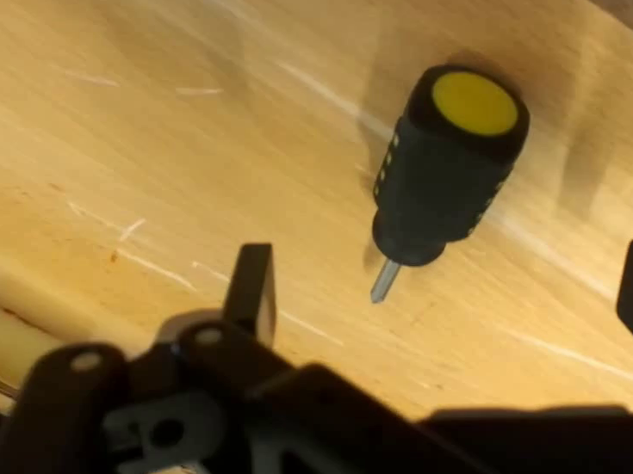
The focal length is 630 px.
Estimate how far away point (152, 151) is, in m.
0.233
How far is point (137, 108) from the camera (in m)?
0.218
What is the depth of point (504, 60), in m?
0.158
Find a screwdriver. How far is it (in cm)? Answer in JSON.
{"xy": [444, 168], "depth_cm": 14.9}
